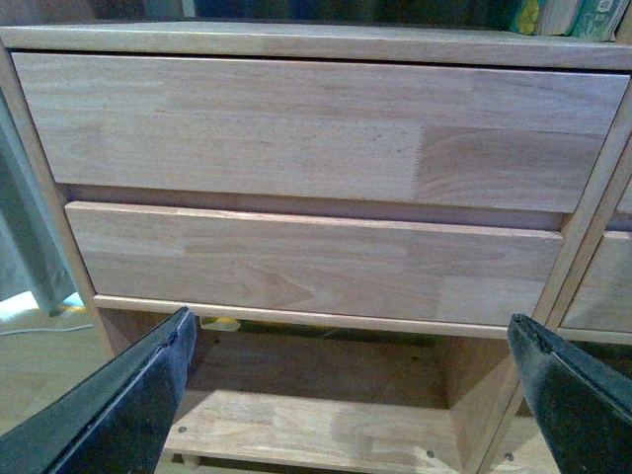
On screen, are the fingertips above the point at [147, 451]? Yes.
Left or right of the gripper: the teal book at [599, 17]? Right.
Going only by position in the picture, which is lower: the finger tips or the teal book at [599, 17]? The finger tips.
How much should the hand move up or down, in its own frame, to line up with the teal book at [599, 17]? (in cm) Up: 6.9 cm.
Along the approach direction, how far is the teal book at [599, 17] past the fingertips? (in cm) Approx. 33.8 cm.
